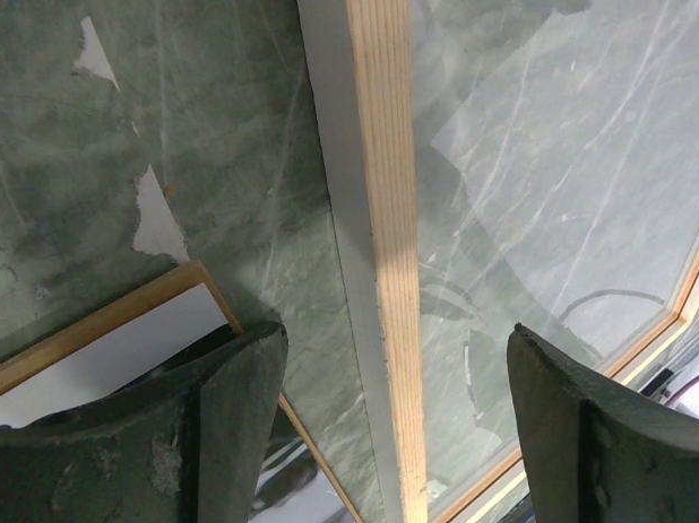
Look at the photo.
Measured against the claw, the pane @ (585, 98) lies right.
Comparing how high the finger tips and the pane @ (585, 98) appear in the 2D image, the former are lower.
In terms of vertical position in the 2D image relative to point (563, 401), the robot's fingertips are further up.
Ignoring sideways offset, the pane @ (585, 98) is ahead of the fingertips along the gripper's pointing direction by 0.097m.
